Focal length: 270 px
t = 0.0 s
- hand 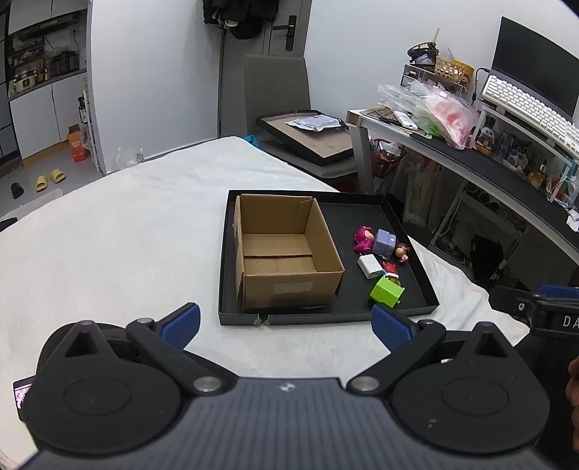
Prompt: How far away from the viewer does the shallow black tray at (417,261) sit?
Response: It's 545 millimeters away.

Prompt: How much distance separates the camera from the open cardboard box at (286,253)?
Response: The depth is 532 millimeters.

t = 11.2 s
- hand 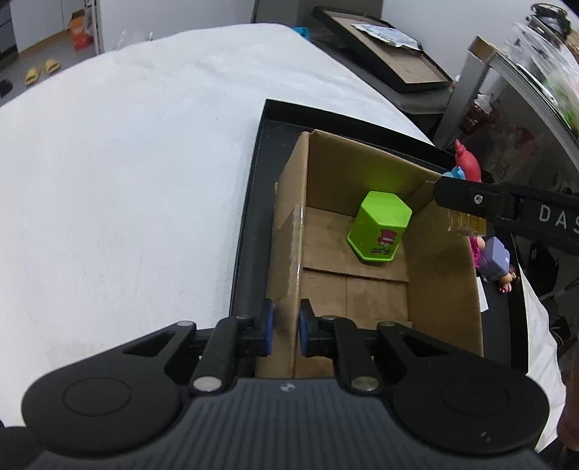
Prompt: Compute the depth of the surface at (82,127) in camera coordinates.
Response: About 276 millimeters from the camera.

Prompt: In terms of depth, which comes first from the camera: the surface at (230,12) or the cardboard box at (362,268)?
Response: The cardboard box at (362,268), it seems.

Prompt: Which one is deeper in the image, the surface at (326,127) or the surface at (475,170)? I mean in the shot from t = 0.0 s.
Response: The farther one is the surface at (326,127).

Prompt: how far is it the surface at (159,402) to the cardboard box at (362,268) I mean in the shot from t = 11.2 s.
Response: Just about 234 millimeters.

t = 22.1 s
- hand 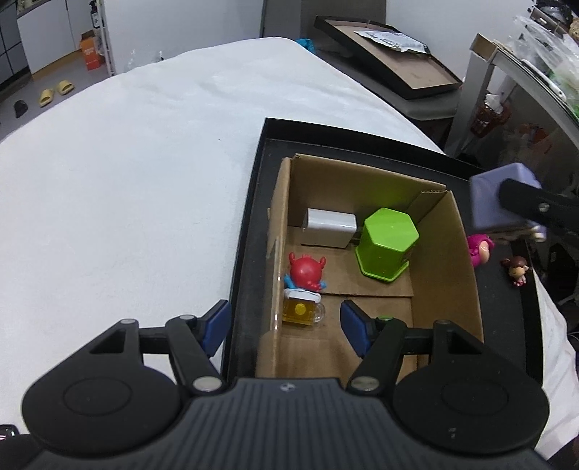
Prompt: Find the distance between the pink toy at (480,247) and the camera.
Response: It's roughly 275 millimeters from the lens.

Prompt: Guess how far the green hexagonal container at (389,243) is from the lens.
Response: It's about 218 millimeters away.

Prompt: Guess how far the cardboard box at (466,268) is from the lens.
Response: Around 181 millimeters.

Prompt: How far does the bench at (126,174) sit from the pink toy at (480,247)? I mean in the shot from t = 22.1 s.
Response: I'd say 461 millimeters.

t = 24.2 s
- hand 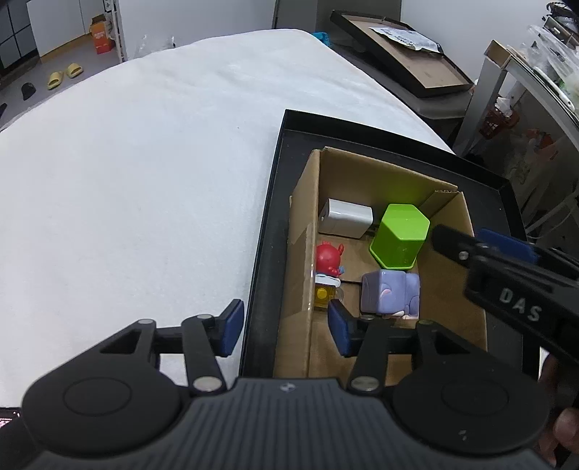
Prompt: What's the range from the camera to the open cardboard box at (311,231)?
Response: It's 174 millimeters away.

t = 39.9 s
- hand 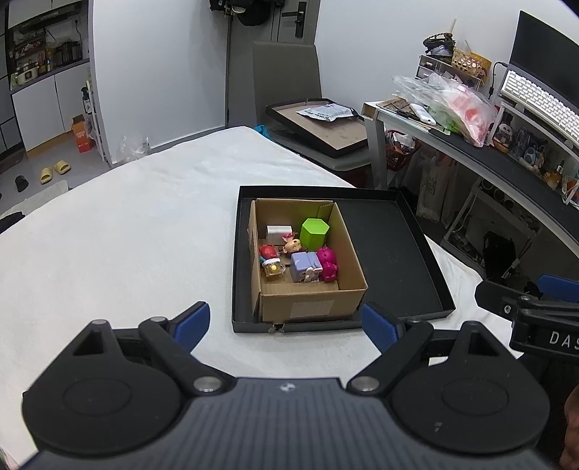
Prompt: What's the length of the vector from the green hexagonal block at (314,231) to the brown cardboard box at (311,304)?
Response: Estimated: 160 millimeters.

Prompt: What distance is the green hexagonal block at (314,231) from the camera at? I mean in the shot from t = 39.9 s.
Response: 484 millimeters or so.

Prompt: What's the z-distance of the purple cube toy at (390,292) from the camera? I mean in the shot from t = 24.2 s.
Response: Maybe 219 millimeters.

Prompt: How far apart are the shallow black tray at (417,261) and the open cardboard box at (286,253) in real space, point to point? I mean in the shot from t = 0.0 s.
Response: I get 289 millimeters.

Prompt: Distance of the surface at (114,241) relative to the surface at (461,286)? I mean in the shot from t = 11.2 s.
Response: Around 316 millimeters.

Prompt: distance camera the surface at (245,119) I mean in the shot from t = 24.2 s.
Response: About 361 millimeters from the camera.

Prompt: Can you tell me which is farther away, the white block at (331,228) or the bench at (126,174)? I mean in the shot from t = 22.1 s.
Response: The more distant is the bench.

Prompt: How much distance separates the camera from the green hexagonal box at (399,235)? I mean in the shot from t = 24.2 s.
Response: It's about 229 millimeters away.

